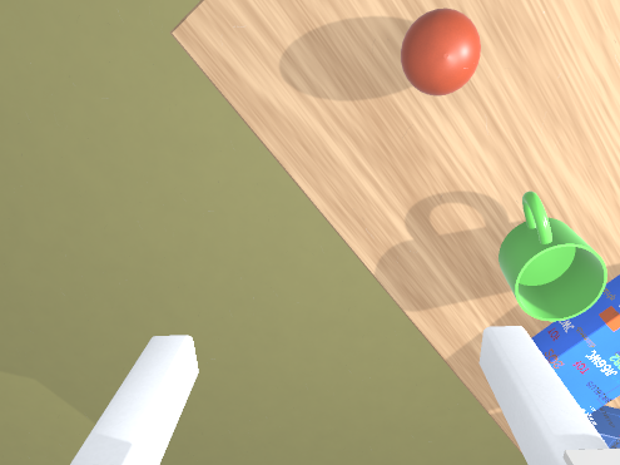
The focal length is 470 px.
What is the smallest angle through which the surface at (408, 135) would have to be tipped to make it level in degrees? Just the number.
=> 0
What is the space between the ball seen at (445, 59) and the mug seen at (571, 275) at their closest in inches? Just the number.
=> 4.0
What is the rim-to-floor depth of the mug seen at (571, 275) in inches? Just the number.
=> 2.2
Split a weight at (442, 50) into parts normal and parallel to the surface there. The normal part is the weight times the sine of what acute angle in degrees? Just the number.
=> 82
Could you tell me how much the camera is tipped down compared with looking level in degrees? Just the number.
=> 66
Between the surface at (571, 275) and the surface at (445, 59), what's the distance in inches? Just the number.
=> 9.3
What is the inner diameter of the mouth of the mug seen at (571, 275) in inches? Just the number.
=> 2.7
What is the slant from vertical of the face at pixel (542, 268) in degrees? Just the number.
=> 90
